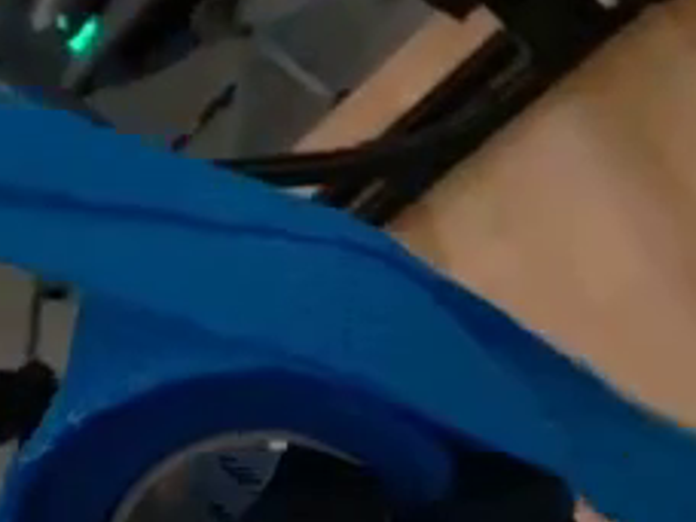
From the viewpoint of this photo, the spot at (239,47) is 2695 millimeters away.
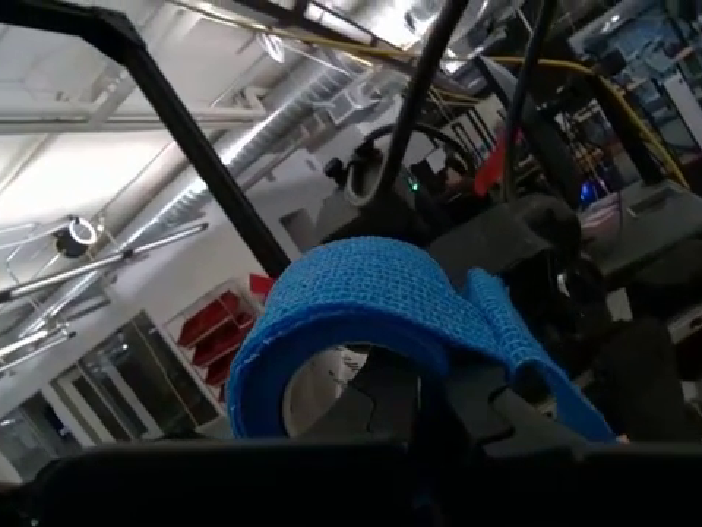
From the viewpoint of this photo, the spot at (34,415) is 4960 millimeters away.
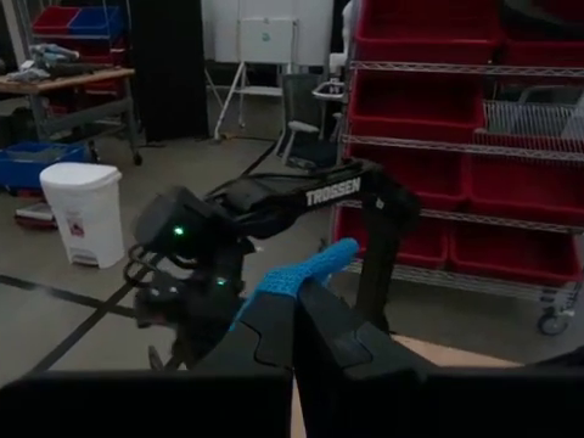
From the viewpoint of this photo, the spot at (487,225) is 2119 millimeters away.
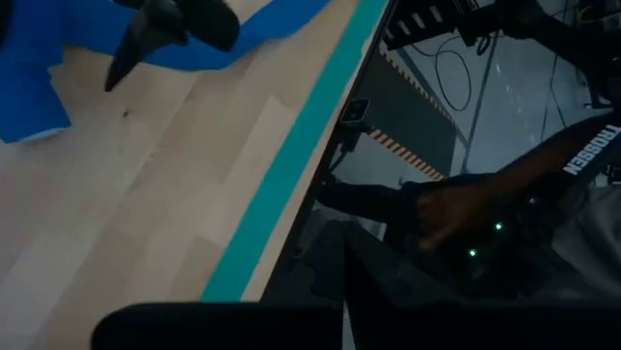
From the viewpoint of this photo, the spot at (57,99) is 258 millimeters away.
